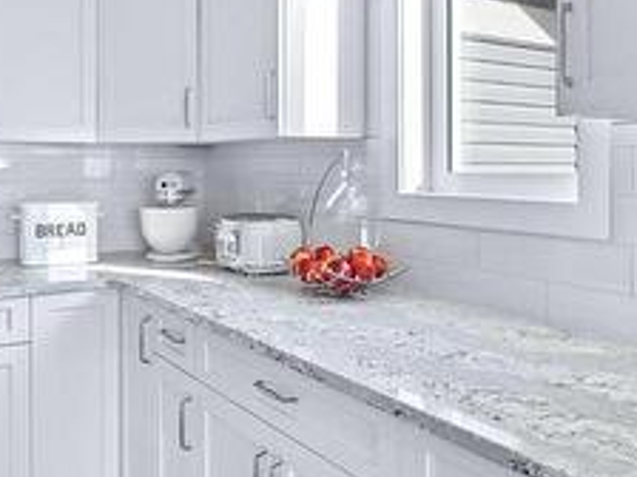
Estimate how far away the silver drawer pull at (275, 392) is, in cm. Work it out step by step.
Opposite edges: (253, 382), (297, 403)
Actual size ~ 10.3 cm
Apparent size = sqrt((297 - 253)**2 + (403 - 382)**2) = 49 px
Focal length ~ 710 px
Distance = focal length * actual size / apparent size = 710 * 10.3 / 49 = 149.2 cm
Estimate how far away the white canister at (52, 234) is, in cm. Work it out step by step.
Opposite edges: (17, 234), (98, 234)
Actual size ~ 29.7 cm
Apparent size = 98 - 17 = 81 px
Distance = focal length * actual size / apparent size = 710 * 29.7 / 81 = 260.3 cm
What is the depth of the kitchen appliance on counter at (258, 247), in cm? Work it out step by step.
Opposite edges: (213, 243), (302, 243)
Actual size ~ 30.5 cm
Apparent size = 302 - 213 = 89 px
Distance = focal length * actual size / apparent size = 710 * 30.5 / 89 = 243.3 cm
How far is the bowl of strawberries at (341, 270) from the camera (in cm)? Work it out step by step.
Opposite edges: (287, 269), (394, 273)
Actual size ~ 29.3 cm
Apparent size = sqrt((394 - 287)**2 + (273 - 269)**2) = 107 px
Distance = focal length * actual size / apparent size = 710 * 29.3 / 107 = 194.4 cm
